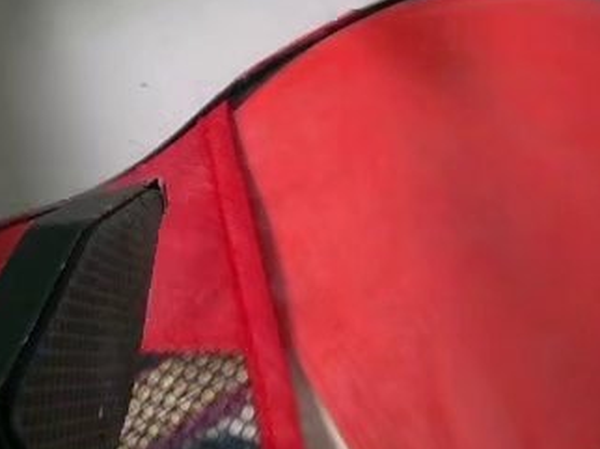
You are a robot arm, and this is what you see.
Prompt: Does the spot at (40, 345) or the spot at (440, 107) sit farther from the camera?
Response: The spot at (440, 107)

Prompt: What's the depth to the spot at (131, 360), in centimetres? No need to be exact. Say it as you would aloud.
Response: Nine centimetres

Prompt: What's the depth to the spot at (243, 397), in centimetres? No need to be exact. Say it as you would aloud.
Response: Nineteen centimetres

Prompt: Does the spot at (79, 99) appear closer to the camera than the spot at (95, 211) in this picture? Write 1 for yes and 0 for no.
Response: 0

